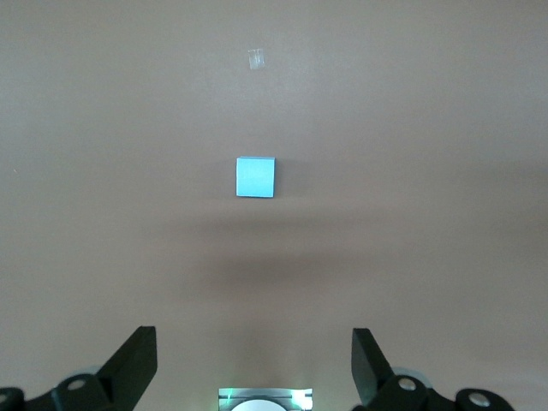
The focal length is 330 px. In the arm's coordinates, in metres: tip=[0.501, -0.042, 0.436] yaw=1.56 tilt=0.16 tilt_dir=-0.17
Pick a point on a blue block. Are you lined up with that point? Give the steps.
Blue block: pixel (253, 170)
Where the gripper would land: (277, 184)
Error right in the picture: about -0.035 m
Error up in the picture: about 0.032 m
Picture right, in the arm's axes = (cos(yaw), sin(yaw)) = (cos(1.56), sin(1.56)) = (0.011, 1.000)
Picture up, in the arm's axes = (-sin(yaw), cos(yaw)) = (-1.000, 0.011)
Move = error right * picture right + error up * picture up = -0.035 * (0.011, 1.000) + 0.032 * (-1.000, 0.011) = (-0.032, -0.035) m
Target = tip + move = (0.501, -0.042) + (-0.032, -0.035) = (0.469, -0.077) m
Length of the move = sqrt((-0.032)^2 + (-0.035)^2) = 0.047 m
Lined up (within 0.02 m)? 0.047 >= 0.02, so no
